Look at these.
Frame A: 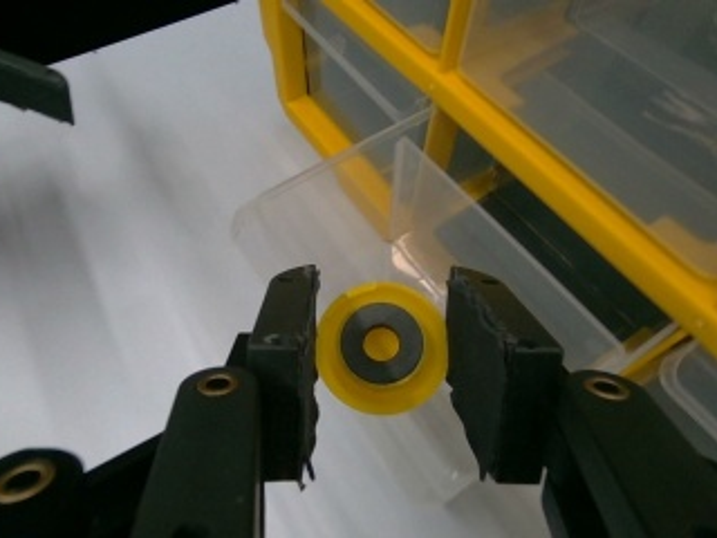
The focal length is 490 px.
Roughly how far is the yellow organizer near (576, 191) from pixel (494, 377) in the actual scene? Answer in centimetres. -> ~10.8 cm.
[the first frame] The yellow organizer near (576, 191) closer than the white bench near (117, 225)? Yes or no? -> Yes.
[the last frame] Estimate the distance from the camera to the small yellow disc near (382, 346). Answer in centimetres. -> ~8.8 cm.
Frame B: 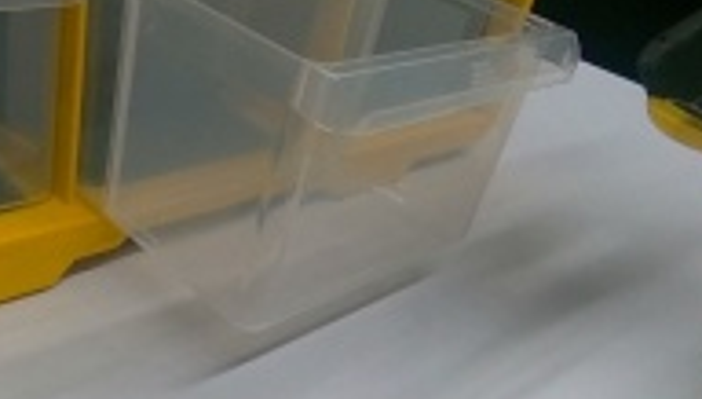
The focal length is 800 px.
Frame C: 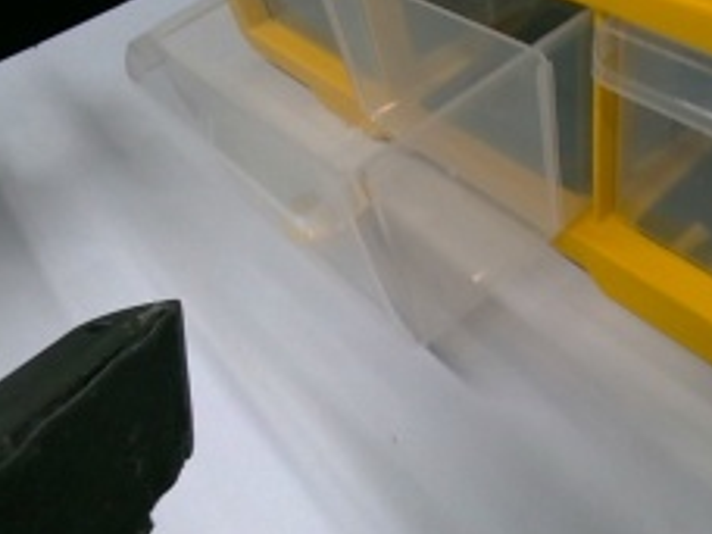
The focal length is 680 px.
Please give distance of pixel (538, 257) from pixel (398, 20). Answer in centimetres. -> ~10.4 cm.
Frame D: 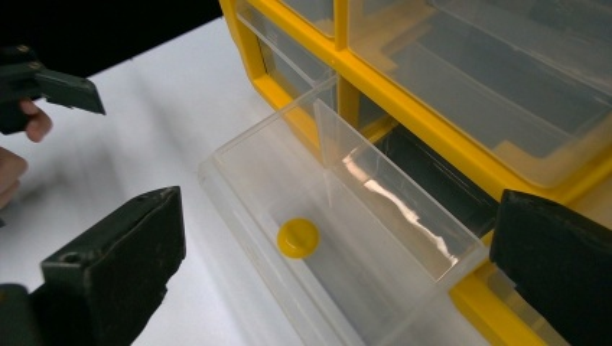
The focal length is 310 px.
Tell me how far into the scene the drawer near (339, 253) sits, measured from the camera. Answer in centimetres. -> ~23.1 cm.
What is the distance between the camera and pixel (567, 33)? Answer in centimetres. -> ~8.4 cm.
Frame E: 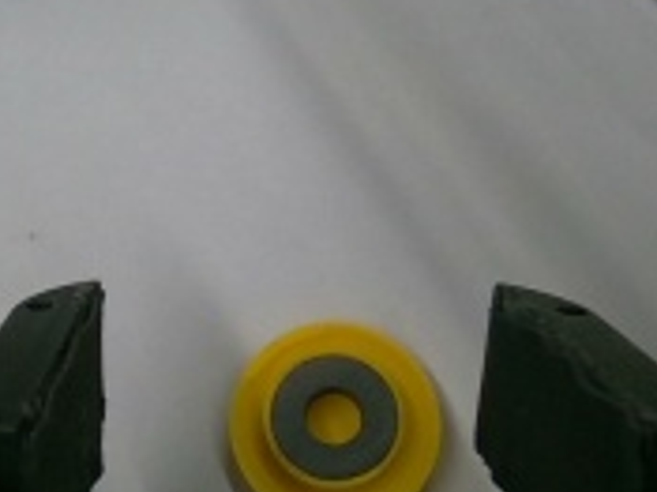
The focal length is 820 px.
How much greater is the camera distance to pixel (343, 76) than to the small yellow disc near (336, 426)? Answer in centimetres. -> ~3.1 cm.
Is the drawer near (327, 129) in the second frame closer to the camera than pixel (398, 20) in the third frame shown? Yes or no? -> Yes.
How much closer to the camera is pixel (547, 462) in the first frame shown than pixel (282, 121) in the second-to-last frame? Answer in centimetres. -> 10.5 cm.
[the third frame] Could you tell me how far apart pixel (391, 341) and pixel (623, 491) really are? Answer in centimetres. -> ~9.8 cm.
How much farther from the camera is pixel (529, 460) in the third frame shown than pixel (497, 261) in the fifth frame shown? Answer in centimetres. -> 7.7 cm.
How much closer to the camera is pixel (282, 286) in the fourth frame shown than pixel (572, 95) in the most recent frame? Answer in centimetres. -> 2.1 cm.
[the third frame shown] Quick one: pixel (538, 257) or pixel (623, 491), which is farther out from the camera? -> Pixel (538, 257).
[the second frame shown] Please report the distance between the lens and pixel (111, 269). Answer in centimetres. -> ~27.1 cm.
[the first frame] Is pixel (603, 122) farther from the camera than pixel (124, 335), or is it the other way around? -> Pixel (124, 335).
